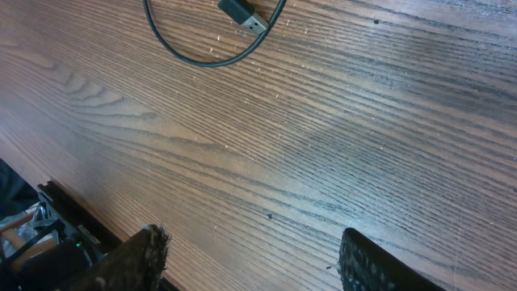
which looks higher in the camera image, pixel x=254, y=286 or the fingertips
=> The fingertips
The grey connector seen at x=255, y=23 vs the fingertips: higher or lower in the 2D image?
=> Higher
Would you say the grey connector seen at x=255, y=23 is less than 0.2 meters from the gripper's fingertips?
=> Yes
